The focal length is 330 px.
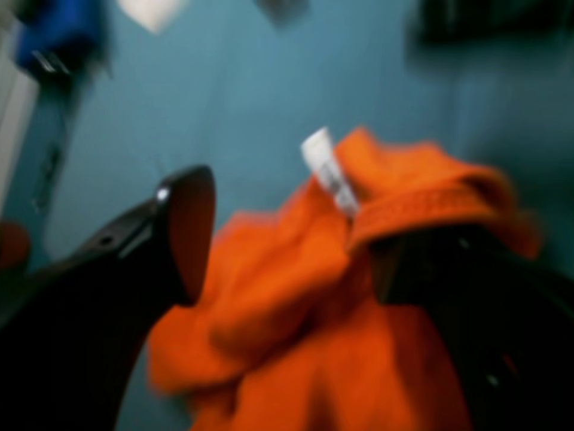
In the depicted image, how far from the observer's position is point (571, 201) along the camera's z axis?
174mm

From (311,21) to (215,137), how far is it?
12.5 cm

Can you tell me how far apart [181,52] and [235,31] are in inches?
2.41

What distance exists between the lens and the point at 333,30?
0.847 feet

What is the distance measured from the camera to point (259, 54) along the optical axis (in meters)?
0.28

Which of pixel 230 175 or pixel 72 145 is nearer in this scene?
pixel 230 175

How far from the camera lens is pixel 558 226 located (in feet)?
0.57

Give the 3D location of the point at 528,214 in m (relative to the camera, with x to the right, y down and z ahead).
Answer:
(0.140, 0.000, 0.181)

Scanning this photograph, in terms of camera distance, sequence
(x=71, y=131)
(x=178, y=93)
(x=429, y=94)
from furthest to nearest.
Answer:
(x=71, y=131), (x=178, y=93), (x=429, y=94)

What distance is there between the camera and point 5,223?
1.198 feet

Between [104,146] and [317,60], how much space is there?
0.773ft

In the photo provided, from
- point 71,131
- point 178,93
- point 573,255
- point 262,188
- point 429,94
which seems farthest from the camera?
point 71,131

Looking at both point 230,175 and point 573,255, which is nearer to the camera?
point 573,255

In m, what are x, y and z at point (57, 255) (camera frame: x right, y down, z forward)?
(-0.245, 0.043, 0.355)

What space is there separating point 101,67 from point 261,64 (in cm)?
20.5

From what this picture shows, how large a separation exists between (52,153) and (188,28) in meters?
0.21

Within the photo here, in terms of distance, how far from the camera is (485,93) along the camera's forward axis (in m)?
0.20

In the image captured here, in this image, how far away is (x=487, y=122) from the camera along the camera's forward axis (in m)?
0.20

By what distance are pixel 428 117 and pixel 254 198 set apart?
0.457 feet

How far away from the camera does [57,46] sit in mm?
370

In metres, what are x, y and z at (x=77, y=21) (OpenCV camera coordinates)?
(-0.223, -0.206, 0.355)

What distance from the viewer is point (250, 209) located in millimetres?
260
